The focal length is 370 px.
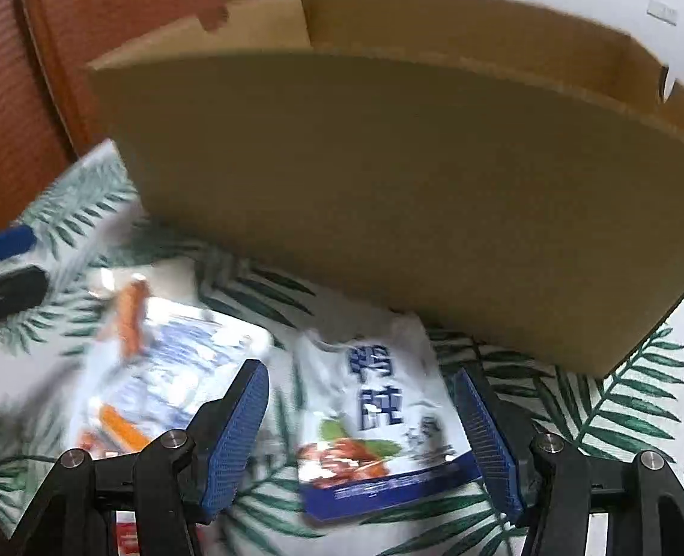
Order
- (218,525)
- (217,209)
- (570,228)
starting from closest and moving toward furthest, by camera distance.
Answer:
(570,228)
(218,525)
(217,209)

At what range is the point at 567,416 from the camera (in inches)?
5.39

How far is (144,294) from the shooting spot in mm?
186

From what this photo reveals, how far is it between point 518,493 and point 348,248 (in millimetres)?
120

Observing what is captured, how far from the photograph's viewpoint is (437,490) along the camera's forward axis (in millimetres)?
113

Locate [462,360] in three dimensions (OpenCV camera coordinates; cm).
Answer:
(5.6, 3.9, 16.2)

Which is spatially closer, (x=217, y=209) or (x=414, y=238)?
(x=414, y=238)

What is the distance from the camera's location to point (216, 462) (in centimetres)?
7.4

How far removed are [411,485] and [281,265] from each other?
0.433ft

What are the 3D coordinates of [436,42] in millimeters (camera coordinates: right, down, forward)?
(81, -206, 269)

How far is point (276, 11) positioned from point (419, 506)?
0.373 metres

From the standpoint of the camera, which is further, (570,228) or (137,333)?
(137,333)

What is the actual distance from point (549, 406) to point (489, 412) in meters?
0.081

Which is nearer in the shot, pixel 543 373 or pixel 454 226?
pixel 454 226

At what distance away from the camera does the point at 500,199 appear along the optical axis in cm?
10.4

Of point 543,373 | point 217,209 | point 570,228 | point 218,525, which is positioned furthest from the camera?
point 217,209

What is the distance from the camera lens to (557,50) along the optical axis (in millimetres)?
219

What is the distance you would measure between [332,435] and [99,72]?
21.4cm

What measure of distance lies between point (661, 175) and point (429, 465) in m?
0.123

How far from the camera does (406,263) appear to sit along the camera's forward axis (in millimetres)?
150

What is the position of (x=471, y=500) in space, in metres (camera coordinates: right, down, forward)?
(0.050, 0.089, 0.121)

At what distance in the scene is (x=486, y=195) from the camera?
0.347 feet

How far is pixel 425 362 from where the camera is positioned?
150 millimetres
